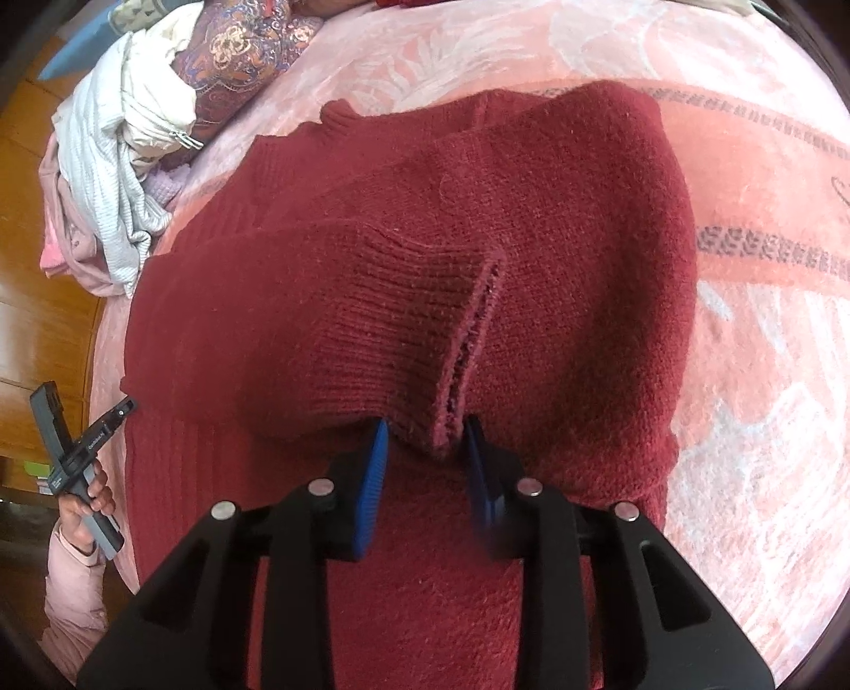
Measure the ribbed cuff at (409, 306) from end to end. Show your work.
True size ≈ 6.3 cm
Endpoints: (381, 414), (426, 246)
Apparent size = √((426 − 381)² + (414 − 246)²) = 174 px
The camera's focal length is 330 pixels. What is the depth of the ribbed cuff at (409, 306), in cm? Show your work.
Distance = focal length × true size / apparent size = 330 × 6.3 / 174 = 11.9 cm
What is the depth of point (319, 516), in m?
0.067
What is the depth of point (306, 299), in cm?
12.8
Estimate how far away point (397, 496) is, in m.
0.122
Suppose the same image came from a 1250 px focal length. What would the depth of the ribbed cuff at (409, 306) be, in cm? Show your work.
Distance = focal length × true size / apparent size = 1250 × 6.3 / 174 = 45.3 cm
